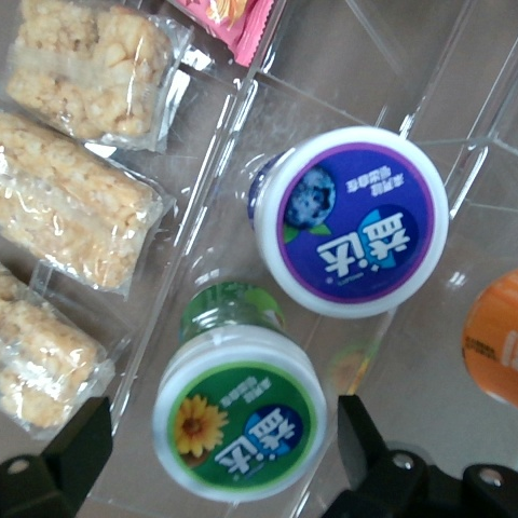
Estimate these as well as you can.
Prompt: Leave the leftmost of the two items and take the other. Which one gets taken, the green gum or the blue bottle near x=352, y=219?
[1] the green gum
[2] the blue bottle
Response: [2]

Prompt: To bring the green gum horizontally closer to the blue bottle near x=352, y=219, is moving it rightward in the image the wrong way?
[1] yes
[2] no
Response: [2]

